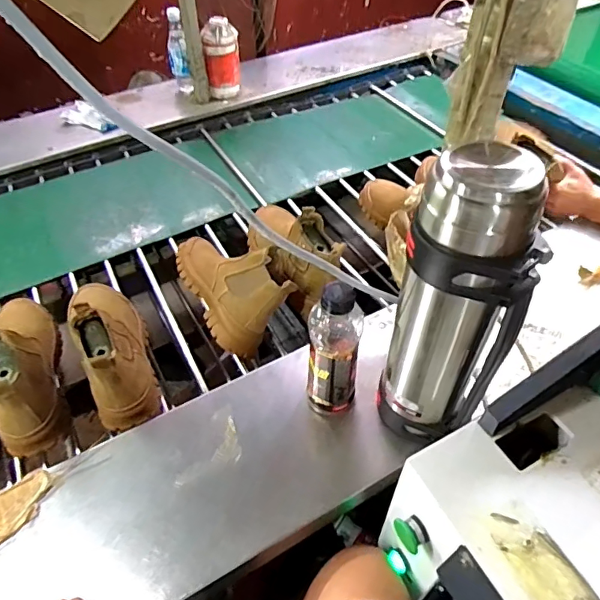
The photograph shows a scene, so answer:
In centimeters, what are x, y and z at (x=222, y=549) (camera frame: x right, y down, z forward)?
(-9.3, 29.9, 57.7)

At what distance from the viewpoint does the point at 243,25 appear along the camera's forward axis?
1558mm

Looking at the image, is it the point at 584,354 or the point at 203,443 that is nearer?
the point at 584,354

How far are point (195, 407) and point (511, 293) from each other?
455 millimetres

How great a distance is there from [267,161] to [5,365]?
0.829 meters

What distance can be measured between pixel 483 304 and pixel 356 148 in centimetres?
96.3

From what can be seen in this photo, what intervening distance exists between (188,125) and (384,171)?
21.29 inches

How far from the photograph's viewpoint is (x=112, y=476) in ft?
2.082

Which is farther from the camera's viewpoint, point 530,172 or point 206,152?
point 206,152

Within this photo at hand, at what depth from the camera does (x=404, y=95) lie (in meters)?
1.481

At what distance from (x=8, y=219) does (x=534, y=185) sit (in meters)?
1.019

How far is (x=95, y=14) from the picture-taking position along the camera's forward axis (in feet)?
0.938

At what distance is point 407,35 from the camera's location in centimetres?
161.9

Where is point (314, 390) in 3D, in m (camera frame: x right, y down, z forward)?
(0.020, 0.128, 0.677)

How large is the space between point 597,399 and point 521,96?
3.669 feet

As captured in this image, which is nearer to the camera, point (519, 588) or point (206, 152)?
point (519, 588)

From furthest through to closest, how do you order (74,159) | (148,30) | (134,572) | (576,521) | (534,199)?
(148,30), (74,159), (134,572), (576,521), (534,199)

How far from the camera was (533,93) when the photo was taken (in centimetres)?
137.2

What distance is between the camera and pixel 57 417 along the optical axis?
0.707 metres

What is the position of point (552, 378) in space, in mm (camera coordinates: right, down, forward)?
(264, 83, 503)

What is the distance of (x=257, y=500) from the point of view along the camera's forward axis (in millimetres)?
609

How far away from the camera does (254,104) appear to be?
4.475 feet

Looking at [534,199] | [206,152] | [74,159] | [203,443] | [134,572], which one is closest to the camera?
[534,199]
